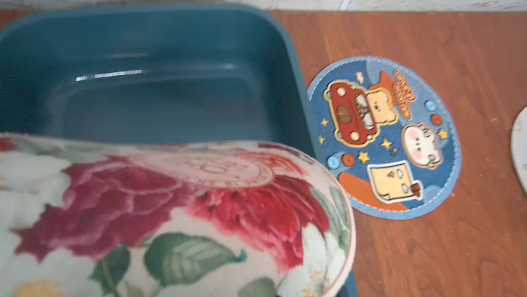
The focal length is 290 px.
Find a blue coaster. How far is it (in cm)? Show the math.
Position in the image: (391, 154)
Opposite edges: (373, 57), (402, 219)
Size in the image = √((402 - 373)² + (219 - 57)²) = 165 px
Physical size ≈ 18.3 cm
Distance = focal length × physical size / size in the image = 290 × 18.3 / 165 = 32.2 cm
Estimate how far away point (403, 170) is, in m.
0.313
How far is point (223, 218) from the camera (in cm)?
8.6
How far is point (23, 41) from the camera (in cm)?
24.4
